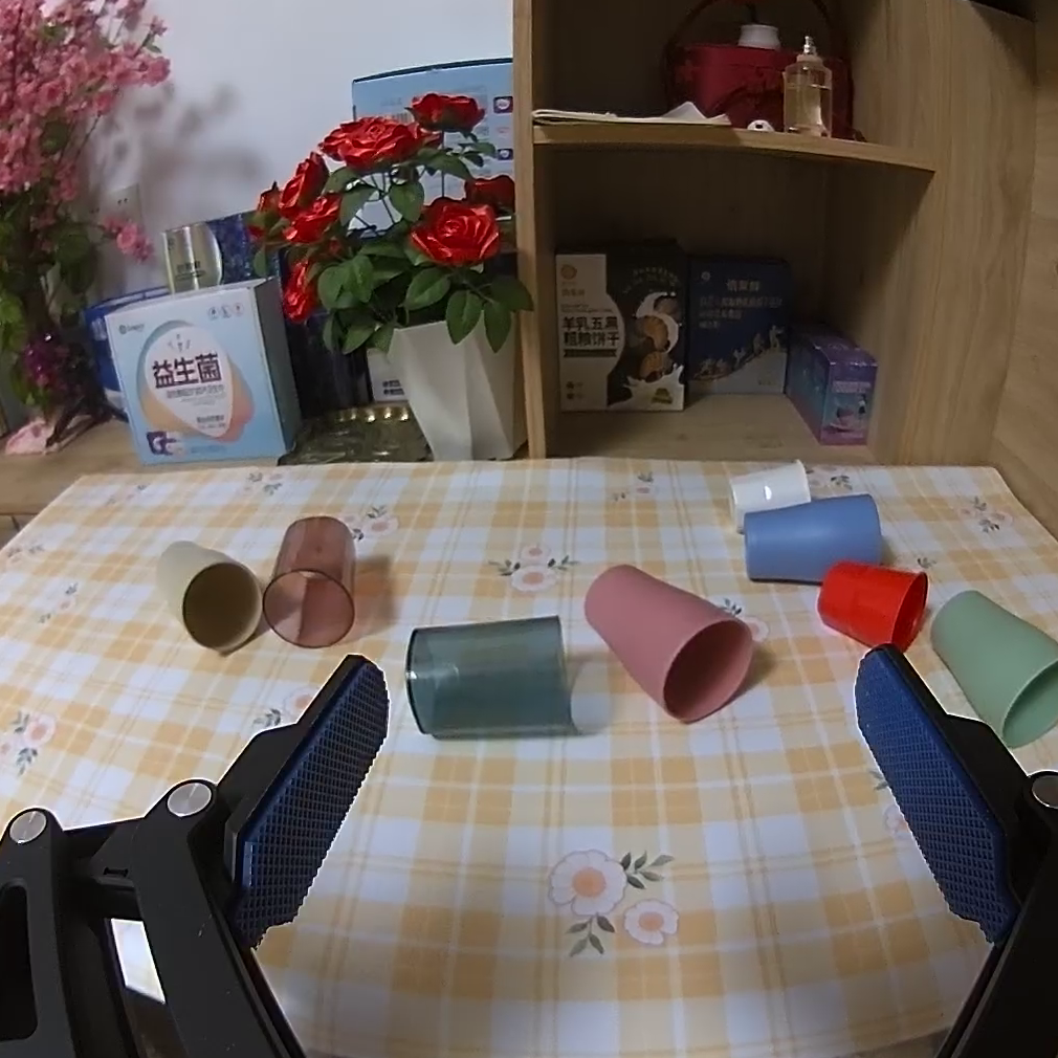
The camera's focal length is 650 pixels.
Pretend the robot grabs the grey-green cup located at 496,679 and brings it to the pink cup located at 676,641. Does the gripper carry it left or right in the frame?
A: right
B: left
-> A
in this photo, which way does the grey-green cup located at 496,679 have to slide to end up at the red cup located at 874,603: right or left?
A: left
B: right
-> B
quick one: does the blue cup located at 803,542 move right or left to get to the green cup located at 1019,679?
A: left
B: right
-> B
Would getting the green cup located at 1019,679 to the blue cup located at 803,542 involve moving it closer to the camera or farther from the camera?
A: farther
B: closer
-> A
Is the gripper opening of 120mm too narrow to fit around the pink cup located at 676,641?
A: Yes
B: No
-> B
